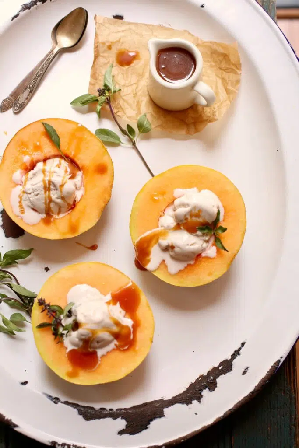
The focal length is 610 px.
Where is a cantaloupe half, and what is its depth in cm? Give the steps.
Pixel: (106, 286)
Edges: (67, 266), (120, 378)
Apparent span = √((120 - 67)² + (378 - 266)²) = 124 px
Physical span ≈ 12.1 cm
Depth = focal length · physical span / apparent span = 610 · 12.1 / 124 = 59.5 cm
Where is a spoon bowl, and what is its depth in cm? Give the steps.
Pixel: (71, 29)
Edges: (58, 47), (85, 9)
Apparent span = √((85 - 58)² + (47 - 9)²) = 47 px
Physical span ≈ 5.0 cm
Depth = focal length · physical span / apparent span = 610 · 5.0 / 47 = 64.9 cm
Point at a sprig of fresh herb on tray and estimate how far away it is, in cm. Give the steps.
Pixel: (107, 100)
Edges: (97, 89), (153, 175)
Apparent span = √((153 - 97)² + (175 - 89)²) = 103 px
Physical span ≈ 11.0 cm
Depth = focal length · physical span / apparent span = 610 · 11.0 / 103 = 65.1 cm
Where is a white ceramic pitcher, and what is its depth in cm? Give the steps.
Pixel: (178, 89)
Edges: (154, 38), (191, 105)
Apparent span = √((191 - 154)² + (105 - 38)²) = 77 px
Physical span ≈ 7.8 cm
Depth = focal length · physical span / apparent span = 610 · 7.8 / 77 = 61.8 cm
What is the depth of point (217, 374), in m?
0.631
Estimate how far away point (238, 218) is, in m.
0.613
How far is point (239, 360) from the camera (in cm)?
63.1
